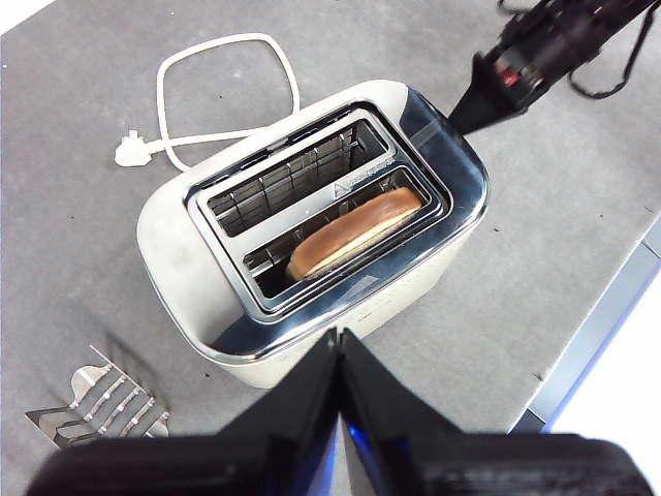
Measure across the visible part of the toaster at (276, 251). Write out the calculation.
Physical size ≈ 25.1 cm
Edge pixels: (169, 311), (469, 147)
Apparent size = √((469 - 169)² + (311 - 147)²) = 342 px
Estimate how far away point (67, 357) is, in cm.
47.2
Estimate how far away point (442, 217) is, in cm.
34.2
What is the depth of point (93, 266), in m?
0.51
